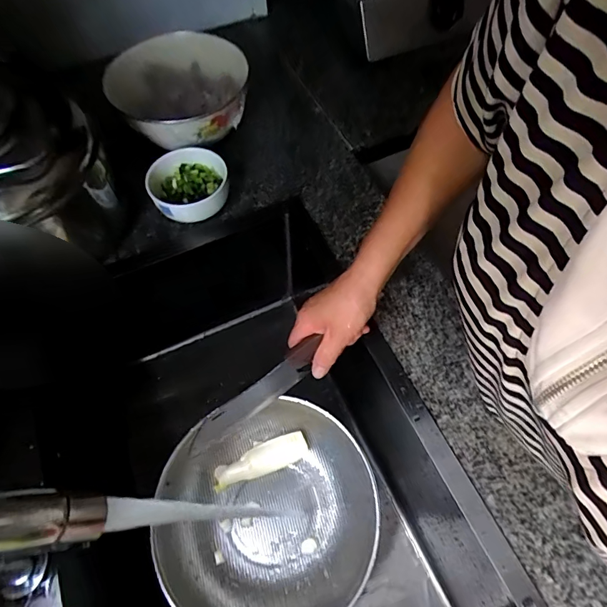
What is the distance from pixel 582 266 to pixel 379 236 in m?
0.214

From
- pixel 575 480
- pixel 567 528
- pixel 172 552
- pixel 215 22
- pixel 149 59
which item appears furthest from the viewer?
pixel 215 22

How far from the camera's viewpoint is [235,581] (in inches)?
21.15

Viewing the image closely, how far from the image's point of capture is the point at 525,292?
0.772ft

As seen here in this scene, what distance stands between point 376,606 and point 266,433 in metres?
0.260

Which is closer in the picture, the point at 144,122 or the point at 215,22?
the point at 144,122

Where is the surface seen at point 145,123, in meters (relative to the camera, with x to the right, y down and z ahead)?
(-0.207, -0.236, 0.545)

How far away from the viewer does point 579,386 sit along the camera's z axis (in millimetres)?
209

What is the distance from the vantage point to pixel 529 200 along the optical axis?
227 mm

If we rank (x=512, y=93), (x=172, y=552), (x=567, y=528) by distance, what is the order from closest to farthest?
(x=512, y=93), (x=567, y=528), (x=172, y=552)

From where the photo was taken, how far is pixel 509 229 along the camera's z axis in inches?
9.43

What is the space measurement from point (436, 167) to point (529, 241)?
176 millimetres

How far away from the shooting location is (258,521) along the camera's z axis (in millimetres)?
578

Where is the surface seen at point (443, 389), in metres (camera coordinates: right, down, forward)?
(0.151, 0.094, 0.451)

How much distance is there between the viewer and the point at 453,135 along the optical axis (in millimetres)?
367

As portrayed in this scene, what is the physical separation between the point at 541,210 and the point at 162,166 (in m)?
0.490

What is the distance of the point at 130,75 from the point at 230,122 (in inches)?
6.65

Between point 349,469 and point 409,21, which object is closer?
point 349,469

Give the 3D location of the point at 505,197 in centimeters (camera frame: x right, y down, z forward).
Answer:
(11.8, -6.2, 24.3)

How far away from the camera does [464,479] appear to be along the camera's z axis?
1.344ft

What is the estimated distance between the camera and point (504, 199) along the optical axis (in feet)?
0.797

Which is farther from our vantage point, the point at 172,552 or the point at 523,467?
the point at 172,552
